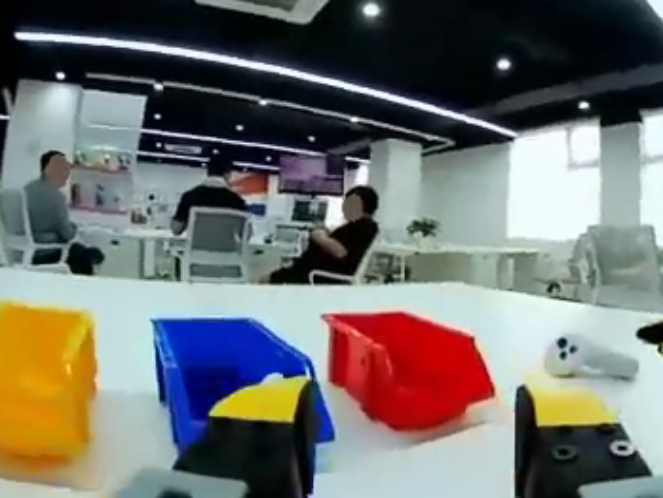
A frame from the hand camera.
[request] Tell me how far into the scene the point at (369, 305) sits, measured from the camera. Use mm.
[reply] 939 millimetres
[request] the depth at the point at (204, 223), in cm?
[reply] 256.6 centimetres
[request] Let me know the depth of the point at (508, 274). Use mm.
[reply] 4246 millimetres
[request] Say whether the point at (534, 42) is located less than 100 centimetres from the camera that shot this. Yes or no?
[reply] no
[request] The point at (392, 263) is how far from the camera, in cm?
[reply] 457.9 centimetres
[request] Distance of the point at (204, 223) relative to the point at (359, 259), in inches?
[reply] 41.4 inches
